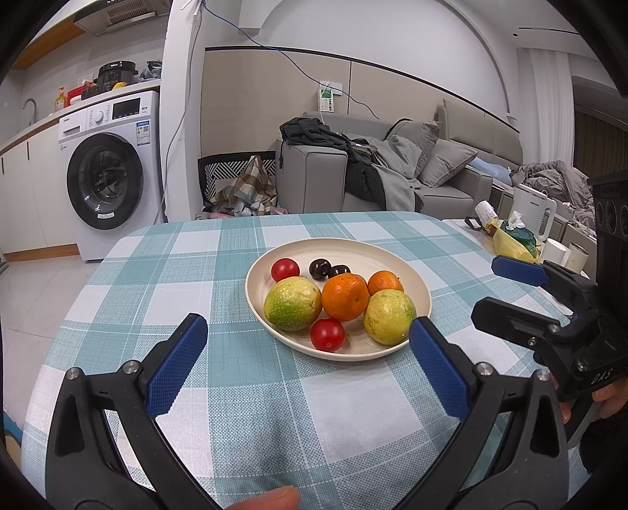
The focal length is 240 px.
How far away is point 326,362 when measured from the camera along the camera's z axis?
0.187 m

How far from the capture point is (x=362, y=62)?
4.497 feet

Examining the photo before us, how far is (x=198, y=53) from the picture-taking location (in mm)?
887

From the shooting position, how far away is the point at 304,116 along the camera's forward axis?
1431mm

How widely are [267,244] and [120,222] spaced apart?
97.7cm

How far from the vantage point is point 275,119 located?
4.744ft

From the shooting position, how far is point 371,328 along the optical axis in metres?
0.188

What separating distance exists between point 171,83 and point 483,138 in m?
2.676

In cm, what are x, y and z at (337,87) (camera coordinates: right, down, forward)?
(22.1, -111.6, 142.0)

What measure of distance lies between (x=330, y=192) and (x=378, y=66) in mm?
1303

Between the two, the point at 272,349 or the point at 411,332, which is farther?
the point at 272,349

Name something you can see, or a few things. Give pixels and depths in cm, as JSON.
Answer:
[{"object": "cream plate", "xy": [383, 253], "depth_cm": 30.8}, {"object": "table", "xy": [251, 396], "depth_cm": 15.2}, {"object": "large orange", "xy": [344, 296], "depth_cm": 18.5}, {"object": "smaller orange", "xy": [386, 283], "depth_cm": 22.6}]

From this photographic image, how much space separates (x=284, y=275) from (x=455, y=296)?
0.221 m

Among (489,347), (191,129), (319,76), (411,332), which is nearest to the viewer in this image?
(411,332)

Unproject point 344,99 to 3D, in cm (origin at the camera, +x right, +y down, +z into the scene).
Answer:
(27.0, -105.1, 148.0)

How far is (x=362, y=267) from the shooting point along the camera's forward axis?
30.8cm

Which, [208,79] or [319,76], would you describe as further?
[319,76]

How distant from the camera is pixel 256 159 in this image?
4.858ft
